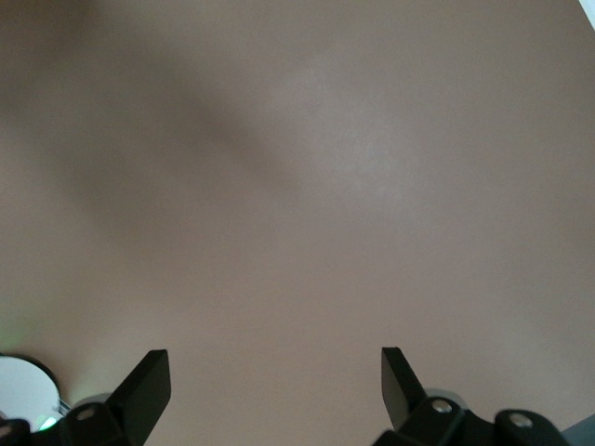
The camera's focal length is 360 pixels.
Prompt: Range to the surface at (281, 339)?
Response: Around 58.4 centimetres.

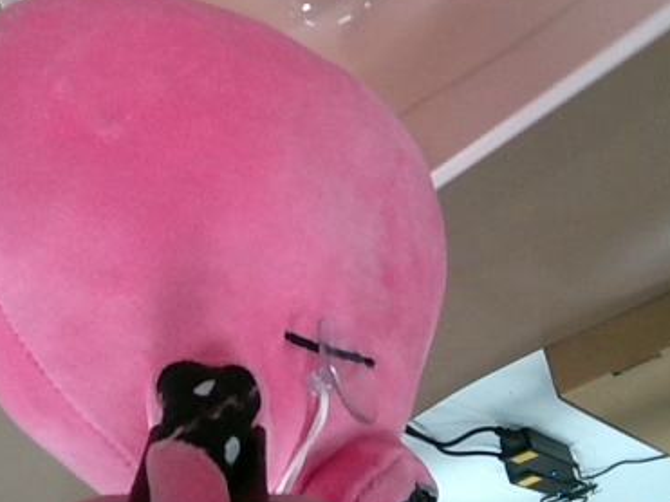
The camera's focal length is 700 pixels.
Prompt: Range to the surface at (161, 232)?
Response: Around 16.9 centimetres.

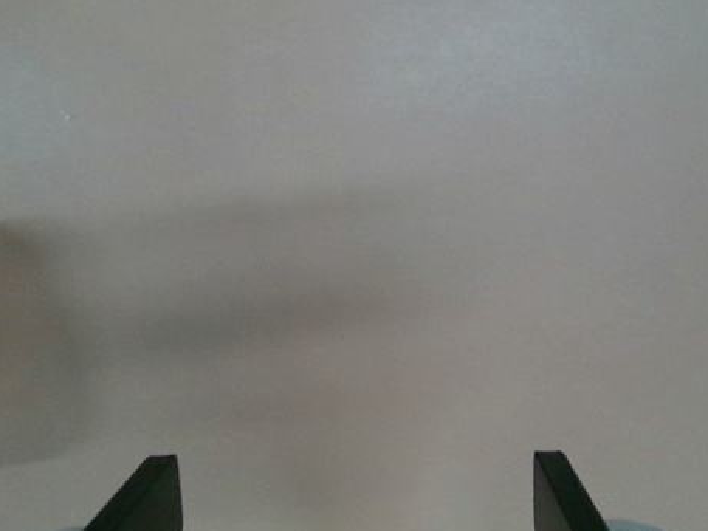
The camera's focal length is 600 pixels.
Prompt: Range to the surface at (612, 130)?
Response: Around 54.3 centimetres.

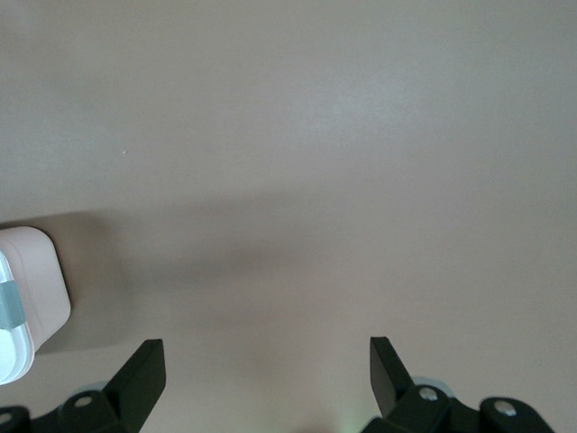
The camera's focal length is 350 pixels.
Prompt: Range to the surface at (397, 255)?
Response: Around 60.4 centimetres.

